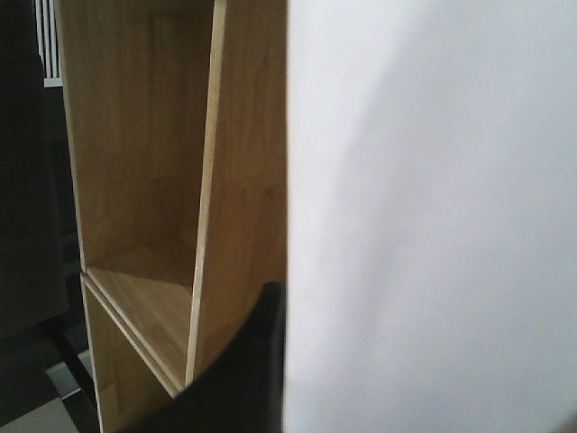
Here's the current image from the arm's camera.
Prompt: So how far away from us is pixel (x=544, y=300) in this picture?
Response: Maybe 11 cm.

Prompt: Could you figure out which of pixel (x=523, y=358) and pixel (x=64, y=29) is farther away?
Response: Pixel (x=64, y=29) is the more distant one.

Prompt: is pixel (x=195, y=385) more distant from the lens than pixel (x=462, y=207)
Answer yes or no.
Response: No

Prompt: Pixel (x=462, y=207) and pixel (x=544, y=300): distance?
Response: Somewhere around 3 cm.

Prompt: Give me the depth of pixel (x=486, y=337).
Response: 12 cm.

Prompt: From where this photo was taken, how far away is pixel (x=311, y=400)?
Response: Estimated at 12 cm.

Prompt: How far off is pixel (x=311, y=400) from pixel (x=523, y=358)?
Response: About 5 cm apart.

